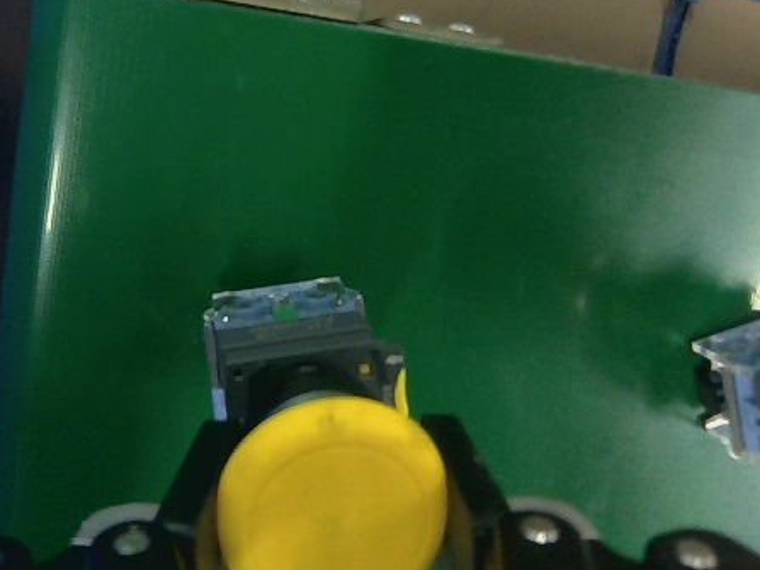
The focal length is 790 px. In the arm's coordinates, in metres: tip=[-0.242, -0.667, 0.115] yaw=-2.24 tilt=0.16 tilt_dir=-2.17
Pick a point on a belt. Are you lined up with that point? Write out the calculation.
Belt: at (429, 215)
Where the gripper would land: (324, 466)
Error right in the picture ≈ 0.039 m
Error up in the picture ≈ 0.044 m
Picture right, in the arm's axes = (cos(yaw), sin(yaw)) = (cos(-2.24), sin(-2.24)) = (-0.620, -0.784)
Picture up, in the arm's axes = (-sin(yaw), cos(yaw)) = (0.784, -0.620)
Move = error right × picture right + error up × picture up = 0.039 × (-0.620, -0.784) + 0.044 × (0.784, -0.620) = (0.010, -0.058) m
Goal = tip + move = (-0.242, -0.667) + (0.010, -0.058) = (-0.232, -0.725) m
Distance to move = √(0.010² + (-0.058)²) = 0.059 m
Lined up (within 0.02 m)? 0.059 ≥ 0.02, so no
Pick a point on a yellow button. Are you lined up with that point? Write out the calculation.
Yellow button: at (330, 487)
Where the gripper would land: (324, 466)
Error right in the picture ≈ -0.007 m
Error up in the picture ≈ 0.015 m (as if seen from straight overhead; perspective puts the point's pixel below the landing spot)
Picture right, in the arm's axes = (cos(yaw), sin(yaw)) = (cos(-2.24), sin(-2.24)) = (-0.620, -0.784)
Picture up, in the arm's axes = (-sin(yaw), cos(yaw)) = (0.784, -0.620)
Move = error right × picture right + error up × picture up = -0.007 × (-0.620, -0.784) + 0.015 × (0.784, -0.620) = (0.016, -0.004) m
Goal = tip + move = (-0.242, -0.667) + (0.016, -0.004) = (-0.226, -0.671) m
Distance to move = √(0.016² + (-0.004)²) = 0.016 m
Lined up (within 0.02 m)? 0.016 < 0.02, so yes
